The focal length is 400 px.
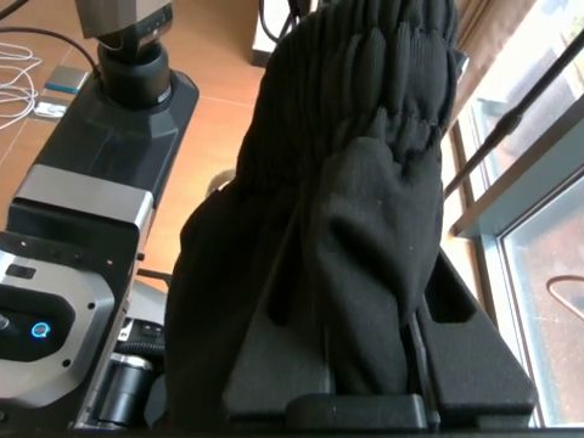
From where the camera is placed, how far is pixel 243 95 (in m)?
1.70

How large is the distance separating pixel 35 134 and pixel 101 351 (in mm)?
1380

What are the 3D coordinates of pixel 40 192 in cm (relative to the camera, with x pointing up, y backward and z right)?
(3.1, -48.2, -29.6)

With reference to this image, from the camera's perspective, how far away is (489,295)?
1.29 metres

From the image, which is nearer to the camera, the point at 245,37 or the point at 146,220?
the point at 146,220

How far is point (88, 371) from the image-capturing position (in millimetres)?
423

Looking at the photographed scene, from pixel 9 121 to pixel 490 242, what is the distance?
1833 millimetres

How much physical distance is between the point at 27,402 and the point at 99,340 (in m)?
0.08

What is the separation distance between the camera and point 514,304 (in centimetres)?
128.5

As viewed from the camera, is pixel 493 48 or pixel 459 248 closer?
pixel 493 48

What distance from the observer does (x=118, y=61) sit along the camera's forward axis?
1.643 feet

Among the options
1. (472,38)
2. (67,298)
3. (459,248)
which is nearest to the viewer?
(67,298)

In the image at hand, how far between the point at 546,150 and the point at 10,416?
1.06 m

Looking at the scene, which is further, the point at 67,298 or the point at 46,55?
the point at 46,55

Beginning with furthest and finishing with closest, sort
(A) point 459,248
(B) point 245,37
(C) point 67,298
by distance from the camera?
(B) point 245,37 → (A) point 459,248 → (C) point 67,298

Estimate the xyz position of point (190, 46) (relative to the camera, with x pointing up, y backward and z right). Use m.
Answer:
(0.788, -1.824, -0.465)

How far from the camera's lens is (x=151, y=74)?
51.5 centimetres

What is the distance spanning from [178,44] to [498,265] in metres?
1.66

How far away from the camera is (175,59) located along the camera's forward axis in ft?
5.81

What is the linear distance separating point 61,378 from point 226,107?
1.39 m

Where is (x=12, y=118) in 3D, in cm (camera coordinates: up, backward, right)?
(37.6, -153.4, -104.3)

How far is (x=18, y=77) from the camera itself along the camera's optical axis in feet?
5.39

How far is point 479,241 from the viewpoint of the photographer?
4.490ft
